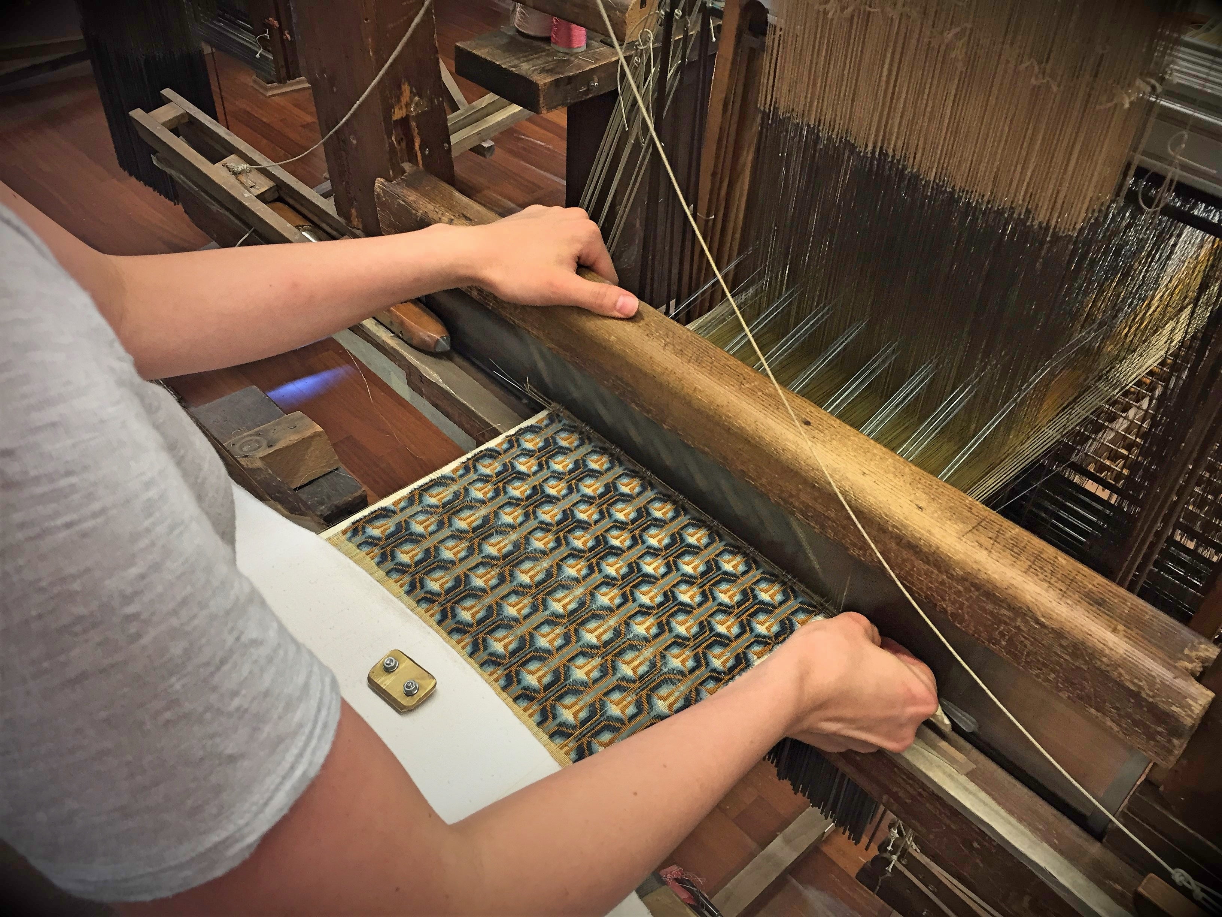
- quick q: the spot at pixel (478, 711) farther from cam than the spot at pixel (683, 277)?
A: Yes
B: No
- B
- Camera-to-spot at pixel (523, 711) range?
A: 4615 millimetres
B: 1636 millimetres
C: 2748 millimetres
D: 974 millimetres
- D
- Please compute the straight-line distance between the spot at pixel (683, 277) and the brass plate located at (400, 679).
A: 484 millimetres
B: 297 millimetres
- A
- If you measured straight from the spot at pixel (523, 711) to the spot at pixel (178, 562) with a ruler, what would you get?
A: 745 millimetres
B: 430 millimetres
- B
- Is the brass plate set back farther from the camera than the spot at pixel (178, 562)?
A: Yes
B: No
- A
